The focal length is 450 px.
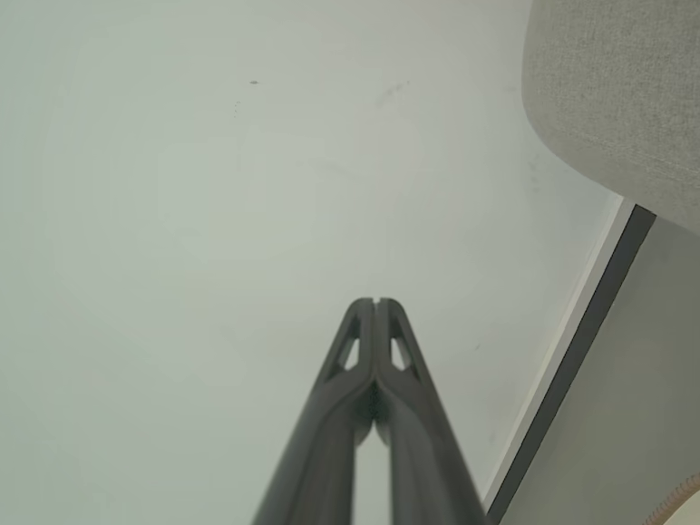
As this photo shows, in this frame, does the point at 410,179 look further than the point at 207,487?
No

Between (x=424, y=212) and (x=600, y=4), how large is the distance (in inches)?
14.64

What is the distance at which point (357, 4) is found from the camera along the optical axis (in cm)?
51.9

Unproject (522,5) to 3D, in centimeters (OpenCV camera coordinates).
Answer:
(20.5, -30.6, 51.8)

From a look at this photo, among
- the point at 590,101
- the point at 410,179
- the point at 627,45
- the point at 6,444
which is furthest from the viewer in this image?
the point at 6,444

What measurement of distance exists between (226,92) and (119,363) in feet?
1.501

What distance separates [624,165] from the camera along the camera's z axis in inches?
10.84

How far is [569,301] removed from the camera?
0.689m

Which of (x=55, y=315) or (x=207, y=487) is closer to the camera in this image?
(x=55, y=315)

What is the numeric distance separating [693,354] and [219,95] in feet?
2.273

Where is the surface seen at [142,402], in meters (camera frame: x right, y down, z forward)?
(-0.350, 0.236, 0.753)

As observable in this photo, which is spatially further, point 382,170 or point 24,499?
point 24,499

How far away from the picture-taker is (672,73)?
0.689ft

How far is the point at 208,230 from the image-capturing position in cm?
63.1

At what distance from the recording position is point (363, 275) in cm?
66.4

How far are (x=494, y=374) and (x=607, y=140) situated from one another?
54.7 centimetres

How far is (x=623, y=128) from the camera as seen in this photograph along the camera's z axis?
258 mm

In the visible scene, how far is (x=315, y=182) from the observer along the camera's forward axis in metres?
0.606

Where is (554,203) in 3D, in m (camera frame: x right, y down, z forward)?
(0.294, -0.086, 0.620)

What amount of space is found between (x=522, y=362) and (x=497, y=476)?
0.943ft

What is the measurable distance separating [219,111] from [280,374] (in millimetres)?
414

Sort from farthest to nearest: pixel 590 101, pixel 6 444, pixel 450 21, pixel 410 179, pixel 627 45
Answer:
pixel 6 444 > pixel 410 179 > pixel 450 21 > pixel 590 101 > pixel 627 45

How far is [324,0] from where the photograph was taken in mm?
517
